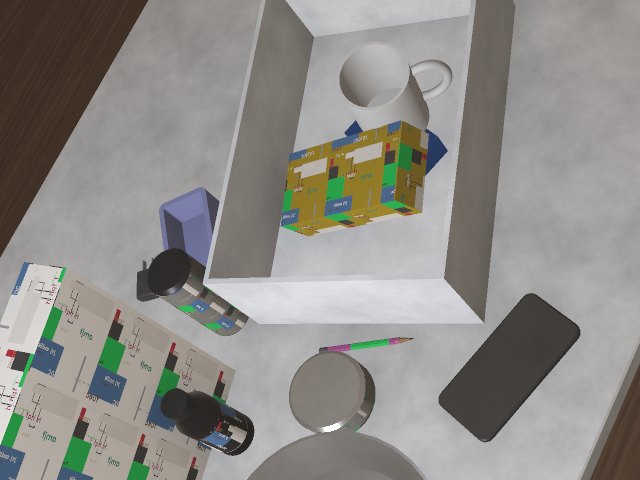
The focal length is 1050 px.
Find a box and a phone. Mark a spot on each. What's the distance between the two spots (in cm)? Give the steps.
Box: pixel (356, 180), depth ≈ 108.1 cm
Phone: pixel (508, 367), depth ≈ 101.0 cm
Offset in the image plane ≈ 23.3 cm
Depth offset = 108.1 - 101.0 = 7.1 cm
Total distance = √(offset in the image plane² + depth offset²) = √(23.3² + 7.1²) = 24.4 cm
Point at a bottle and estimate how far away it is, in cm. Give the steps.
Location: (208, 421)
Edges: (196, 440), (217, 400)
Span in pixels = √((217 - 196)² + (440 - 400)²) = 45 px
Physical span ≈ 4.4 cm
Depth = focal length × physical span / span in pixels = 1050 × 4.4 / 45 = 102.7 cm
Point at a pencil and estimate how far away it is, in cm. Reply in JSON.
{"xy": [365, 344], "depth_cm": 109.0}
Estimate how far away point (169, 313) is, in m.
1.228
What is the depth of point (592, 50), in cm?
112.3
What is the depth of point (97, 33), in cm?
290.9
